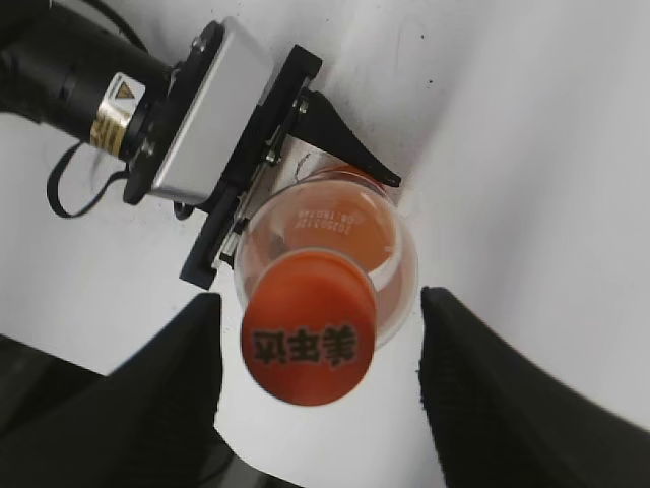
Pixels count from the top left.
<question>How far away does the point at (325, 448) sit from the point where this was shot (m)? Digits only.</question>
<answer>0.359</answer>
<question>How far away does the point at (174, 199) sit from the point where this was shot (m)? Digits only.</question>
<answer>0.198</answer>
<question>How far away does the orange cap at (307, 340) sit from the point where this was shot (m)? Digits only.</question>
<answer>0.101</answer>
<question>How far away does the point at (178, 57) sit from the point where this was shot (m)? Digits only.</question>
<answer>0.330</answer>
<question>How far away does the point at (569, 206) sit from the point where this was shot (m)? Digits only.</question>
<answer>0.323</answer>
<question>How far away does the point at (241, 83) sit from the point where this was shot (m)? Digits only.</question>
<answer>0.189</answer>
